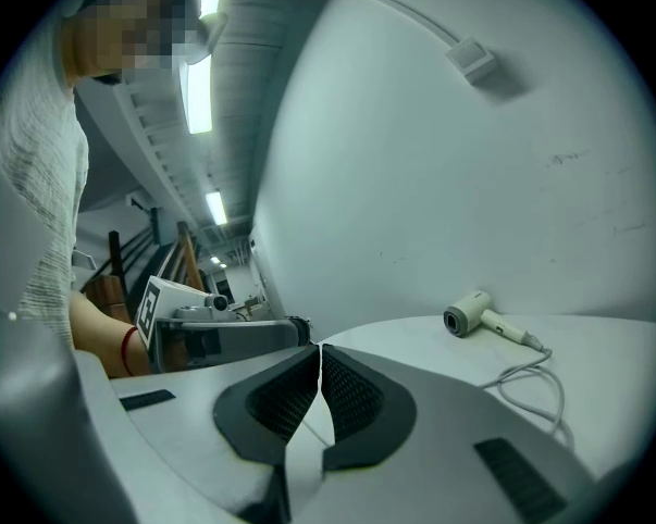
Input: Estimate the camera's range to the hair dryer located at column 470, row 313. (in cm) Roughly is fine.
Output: About 29 cm.
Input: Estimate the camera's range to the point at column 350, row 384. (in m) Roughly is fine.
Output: About 0.08 m.
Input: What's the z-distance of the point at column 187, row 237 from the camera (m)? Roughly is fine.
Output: About 2.17 m.
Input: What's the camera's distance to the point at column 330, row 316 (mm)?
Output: About 1199 mm.
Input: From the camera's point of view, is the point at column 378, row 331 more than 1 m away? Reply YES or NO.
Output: NO.
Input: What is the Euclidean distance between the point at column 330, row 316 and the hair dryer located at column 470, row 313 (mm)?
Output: About 1001 mm.
